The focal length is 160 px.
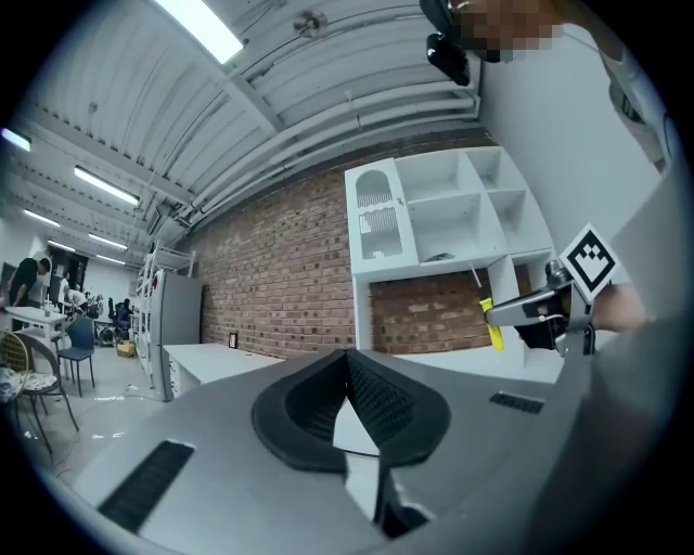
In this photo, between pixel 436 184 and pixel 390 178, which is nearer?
pixel 390 178

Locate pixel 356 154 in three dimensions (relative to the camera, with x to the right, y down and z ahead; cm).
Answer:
(9.4, -113.0, 135.1)

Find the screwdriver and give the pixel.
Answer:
(497, 338)

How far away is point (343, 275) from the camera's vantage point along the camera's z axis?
112.5 centimetres

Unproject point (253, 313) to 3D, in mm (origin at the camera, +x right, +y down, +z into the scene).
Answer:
(-849, 370, 1355)

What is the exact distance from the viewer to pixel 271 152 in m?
1.368

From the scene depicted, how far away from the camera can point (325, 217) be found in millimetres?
1288

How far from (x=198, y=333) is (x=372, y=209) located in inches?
92.88

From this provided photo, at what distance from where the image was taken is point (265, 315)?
4.262 feet

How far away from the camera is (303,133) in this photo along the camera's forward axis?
1298 millimetres

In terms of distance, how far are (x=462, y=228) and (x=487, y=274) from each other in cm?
31.6

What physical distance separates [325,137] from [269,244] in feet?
3.614

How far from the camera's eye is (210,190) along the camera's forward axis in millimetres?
1511

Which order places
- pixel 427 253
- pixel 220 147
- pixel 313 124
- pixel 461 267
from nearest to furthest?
pixel 461 267, pixel 427 253, pixel 313 124, pixel 220 147

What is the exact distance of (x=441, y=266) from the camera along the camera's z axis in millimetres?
687

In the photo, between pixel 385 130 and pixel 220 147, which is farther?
pixel 220 147

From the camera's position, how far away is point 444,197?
689 millimetres

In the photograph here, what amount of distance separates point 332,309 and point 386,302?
1.211 feet
